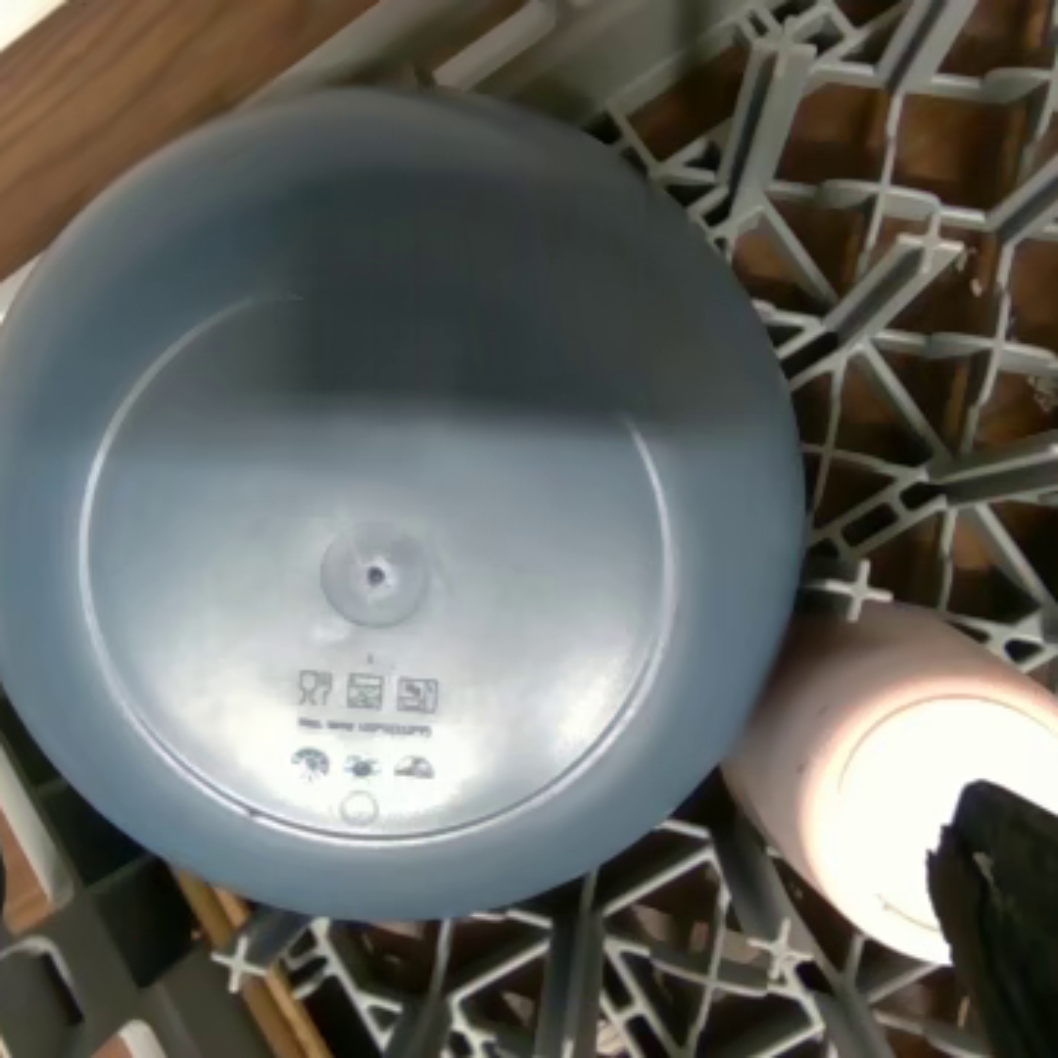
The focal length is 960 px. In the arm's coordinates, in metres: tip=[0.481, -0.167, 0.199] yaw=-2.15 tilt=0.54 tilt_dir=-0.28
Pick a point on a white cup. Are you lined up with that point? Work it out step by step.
White cup: at (894, 718)
Going straight down, the gripper lands at: (543, 735)
Gap right in the picture: about 0.067 m
Gap up in the picture: about 0.006 m
Picture right, in the arm's axes = (cos(yaw), sin(yaw)) = (cos(-2.15), sin(-2.15)) = (-0.547, -0.837)
Picture up, in the arm's axes = (-sin(yaw), cos(yaw)) = (0.837, -0.547)
Move = gap right * picture right + gap up * picture up = 0.067 * (-0.547, -0.837) + 0.006 * (0.837, -0.547) = (-0.032, -0.059) m
Goal = tip + move = (0.481, -0.167) + (-0.032, -0.059) = (0.449, -0.226) m
Length of the move = sqrt((-0.032)^2 + (-0.059)^2) = 0.067 m
Lined up (within 0.02 m)? 0.067 >= 0.02, so no
